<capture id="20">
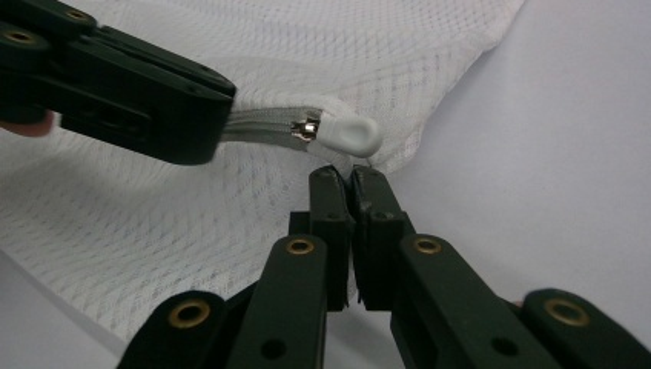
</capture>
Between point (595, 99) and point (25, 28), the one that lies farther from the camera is point (595, 99).
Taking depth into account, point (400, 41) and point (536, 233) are 147 millimeters apart.
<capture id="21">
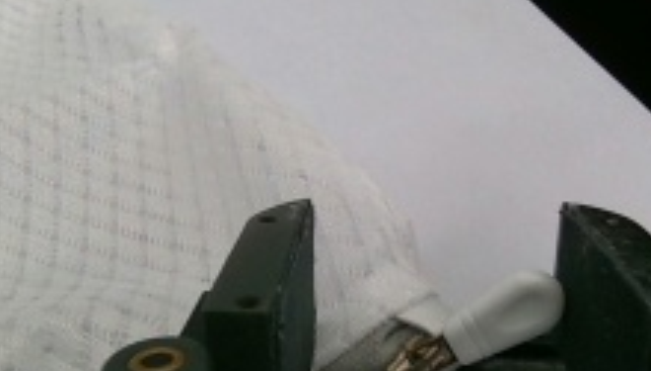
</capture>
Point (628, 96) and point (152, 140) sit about 262 millimeters from each other.
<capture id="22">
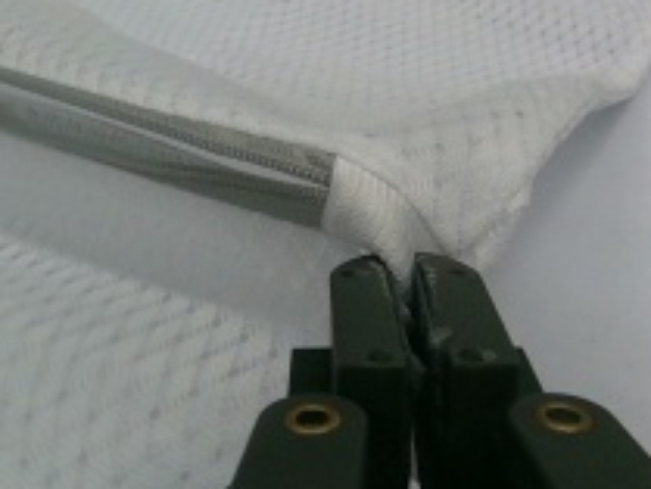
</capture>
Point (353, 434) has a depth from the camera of 67 millimeters.
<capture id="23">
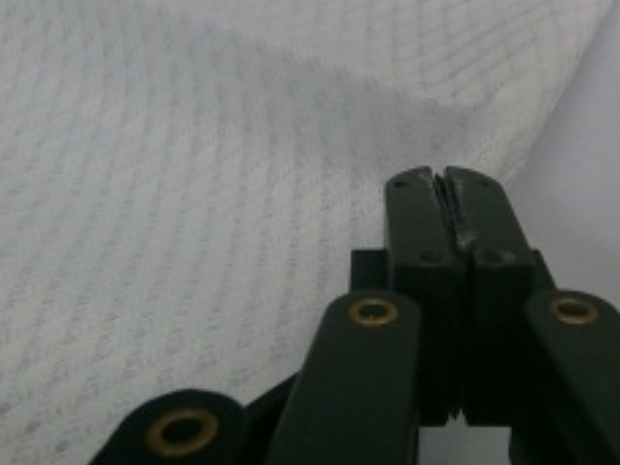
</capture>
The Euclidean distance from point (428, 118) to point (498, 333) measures 82 millimeters.
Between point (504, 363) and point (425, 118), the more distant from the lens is point (425, 118).
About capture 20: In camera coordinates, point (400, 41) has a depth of 222 millimeters.
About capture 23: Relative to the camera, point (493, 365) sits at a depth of 76 millimeters.
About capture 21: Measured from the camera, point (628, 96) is 341 millimeters away.
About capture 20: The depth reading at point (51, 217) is 165 millimeters.
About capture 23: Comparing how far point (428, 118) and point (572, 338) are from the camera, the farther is point (428, 118).
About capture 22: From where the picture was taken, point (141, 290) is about 174 millimeters away.
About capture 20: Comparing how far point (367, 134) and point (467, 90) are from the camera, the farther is point (467, 90).
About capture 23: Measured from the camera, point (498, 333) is 75 millimeters away.
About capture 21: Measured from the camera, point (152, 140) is 196 millimeters away.
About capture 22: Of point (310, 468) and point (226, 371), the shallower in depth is point (310, 468).
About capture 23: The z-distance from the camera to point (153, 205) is 163 millimeters.
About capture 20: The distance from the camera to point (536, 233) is 138 millimeters.
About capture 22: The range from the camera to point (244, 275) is 165 millimeters.
